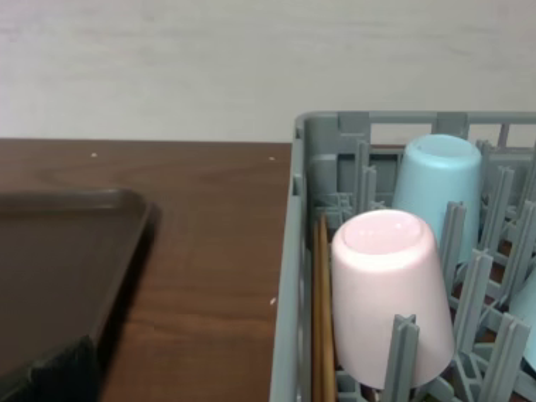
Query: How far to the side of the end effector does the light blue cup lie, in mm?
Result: right 76 mm
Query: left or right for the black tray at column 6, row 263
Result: left
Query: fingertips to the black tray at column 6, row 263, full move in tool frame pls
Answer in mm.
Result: left 279 mm; down 136 mm; forward 258 mm
